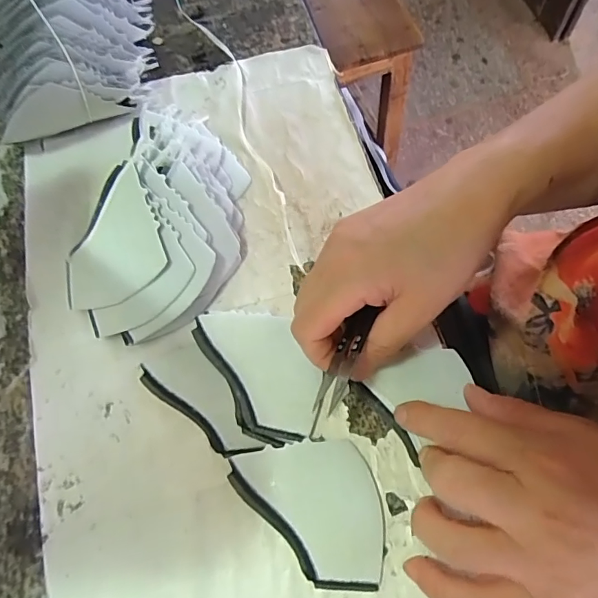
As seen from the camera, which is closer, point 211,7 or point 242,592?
point 242,592

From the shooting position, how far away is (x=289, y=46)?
0.41 metres

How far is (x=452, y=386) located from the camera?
0.917ft

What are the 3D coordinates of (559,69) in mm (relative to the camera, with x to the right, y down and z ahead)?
(786, -692, 1382)

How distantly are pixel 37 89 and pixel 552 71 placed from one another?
5.017ft

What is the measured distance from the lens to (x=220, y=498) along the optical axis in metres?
0.26

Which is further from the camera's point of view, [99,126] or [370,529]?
[99,126]

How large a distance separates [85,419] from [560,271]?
35.4cm

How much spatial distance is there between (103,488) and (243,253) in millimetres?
167

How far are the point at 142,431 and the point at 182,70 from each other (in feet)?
1.00

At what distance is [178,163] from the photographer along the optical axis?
1.024 feet

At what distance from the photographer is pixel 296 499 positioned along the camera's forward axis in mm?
257

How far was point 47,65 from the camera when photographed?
1.055 feet

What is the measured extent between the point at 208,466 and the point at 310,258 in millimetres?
147

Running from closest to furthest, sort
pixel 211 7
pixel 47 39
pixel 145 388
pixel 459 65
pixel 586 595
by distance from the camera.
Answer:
pixel 586 595 → pixel 145 388 → pixel 47 39 → pixel 211 7 → pixel 459 65

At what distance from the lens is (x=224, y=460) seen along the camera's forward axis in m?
0.27

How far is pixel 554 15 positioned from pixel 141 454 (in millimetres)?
1666

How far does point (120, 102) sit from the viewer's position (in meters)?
0.37

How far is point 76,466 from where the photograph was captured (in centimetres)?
27.7

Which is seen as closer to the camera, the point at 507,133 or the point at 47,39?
the point at 507,133

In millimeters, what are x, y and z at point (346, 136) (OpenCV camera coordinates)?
(37, -126, 363)

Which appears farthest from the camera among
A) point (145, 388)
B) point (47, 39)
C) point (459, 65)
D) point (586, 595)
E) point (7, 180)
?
point (459, 65)

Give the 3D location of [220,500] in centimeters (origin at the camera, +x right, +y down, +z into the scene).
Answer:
(-4.3, 11.2, 26.1)
